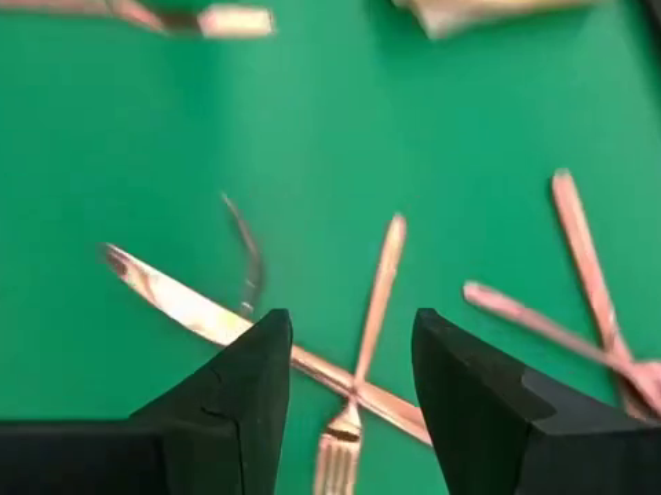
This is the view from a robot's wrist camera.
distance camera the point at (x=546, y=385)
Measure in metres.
Approximately 0.070 metres.

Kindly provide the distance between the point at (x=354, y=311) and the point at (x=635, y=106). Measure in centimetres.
The distance is about 26.8 centimetres.

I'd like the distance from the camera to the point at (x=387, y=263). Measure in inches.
Roughly 10.9 inches.

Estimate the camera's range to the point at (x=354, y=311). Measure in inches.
10.5 inches.

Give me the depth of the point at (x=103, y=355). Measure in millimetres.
239 millimetres from the camera.

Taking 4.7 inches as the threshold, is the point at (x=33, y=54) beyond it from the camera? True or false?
True.

